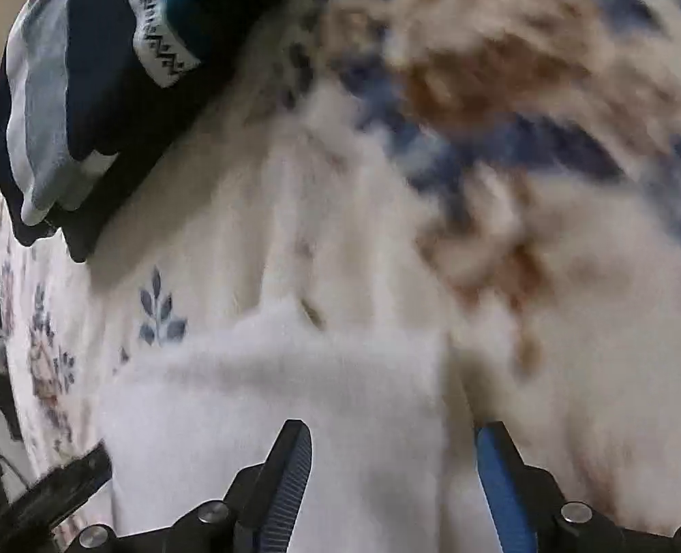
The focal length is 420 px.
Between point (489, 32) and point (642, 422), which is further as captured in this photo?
point (489, 32)

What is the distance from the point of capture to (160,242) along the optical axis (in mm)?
310

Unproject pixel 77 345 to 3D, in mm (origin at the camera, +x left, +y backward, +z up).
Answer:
(305, -412, -69)

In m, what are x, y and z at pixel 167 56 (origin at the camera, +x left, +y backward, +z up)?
(0.106, -0.212, 0.132)

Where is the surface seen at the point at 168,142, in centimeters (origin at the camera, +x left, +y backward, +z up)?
(13.5, -30.0, 10.6)

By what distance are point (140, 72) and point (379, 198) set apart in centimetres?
17.1

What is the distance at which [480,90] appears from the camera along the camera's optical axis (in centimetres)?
17.3

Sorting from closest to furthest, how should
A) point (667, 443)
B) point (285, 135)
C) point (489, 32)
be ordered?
point (667, 443)
point (489, 32)
point (285, 135)

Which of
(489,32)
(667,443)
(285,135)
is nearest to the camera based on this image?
(667,443)

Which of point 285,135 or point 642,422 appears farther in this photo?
point 285,135

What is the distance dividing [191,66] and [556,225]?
21.8 centimetres

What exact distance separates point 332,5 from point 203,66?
87 mm

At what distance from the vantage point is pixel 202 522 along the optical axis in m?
0.07

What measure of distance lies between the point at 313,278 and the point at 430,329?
7.1cm

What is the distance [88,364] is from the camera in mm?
393

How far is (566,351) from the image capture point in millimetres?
149

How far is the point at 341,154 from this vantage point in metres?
0.22

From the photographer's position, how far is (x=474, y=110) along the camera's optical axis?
6.91 inches

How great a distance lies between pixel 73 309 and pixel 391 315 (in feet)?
1.31

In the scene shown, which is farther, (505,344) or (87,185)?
(87,185)

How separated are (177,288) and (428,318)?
0.637ft

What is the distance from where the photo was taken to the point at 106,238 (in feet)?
1.21

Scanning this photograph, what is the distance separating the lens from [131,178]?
1.046 ft
